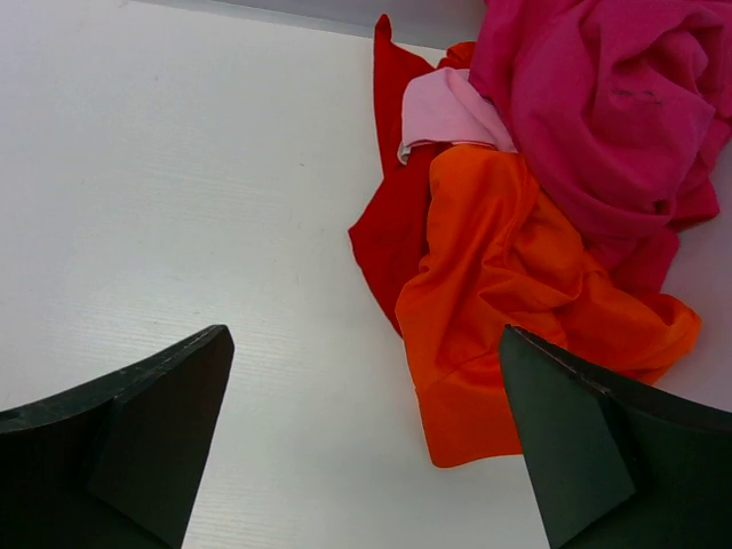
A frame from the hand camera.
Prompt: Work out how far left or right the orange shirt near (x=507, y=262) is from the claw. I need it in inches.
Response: Right by 4.3 in

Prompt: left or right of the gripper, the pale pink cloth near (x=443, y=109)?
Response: Right

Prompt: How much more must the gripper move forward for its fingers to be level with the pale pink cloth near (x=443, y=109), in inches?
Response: 10.6 in

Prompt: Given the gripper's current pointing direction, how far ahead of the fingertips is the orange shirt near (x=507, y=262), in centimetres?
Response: 15.1 cm

